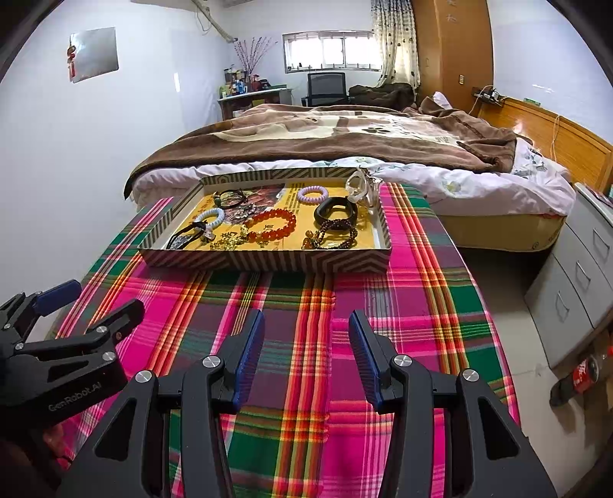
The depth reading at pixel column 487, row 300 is 73.9cm.
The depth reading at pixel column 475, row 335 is 17.4cm.
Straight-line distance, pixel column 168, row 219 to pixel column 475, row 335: 44.1cm.
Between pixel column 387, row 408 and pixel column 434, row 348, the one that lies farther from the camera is pixel column 434, row 348.
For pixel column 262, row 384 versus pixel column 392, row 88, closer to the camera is pixel column 262, row 384.
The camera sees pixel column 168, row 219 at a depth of 33.5cm.
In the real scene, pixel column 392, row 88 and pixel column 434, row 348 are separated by 268.2cm, point to point.
